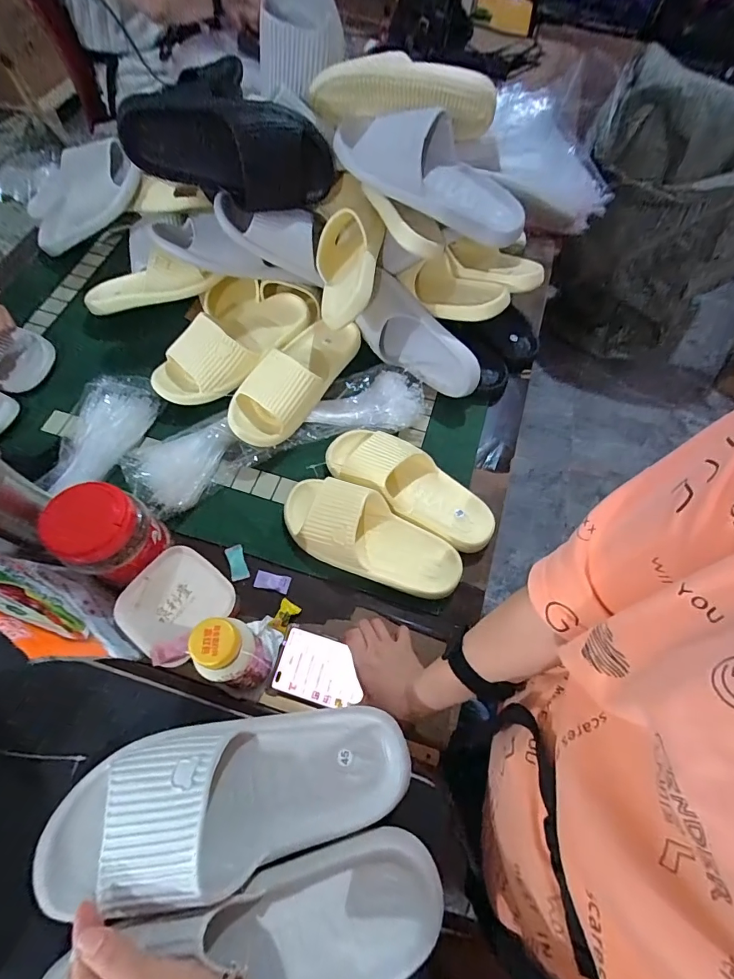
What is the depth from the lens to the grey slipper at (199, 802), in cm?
34.2
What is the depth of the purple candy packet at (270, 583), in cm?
55.8
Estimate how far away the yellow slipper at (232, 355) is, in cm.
65.6
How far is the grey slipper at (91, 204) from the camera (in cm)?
71.9
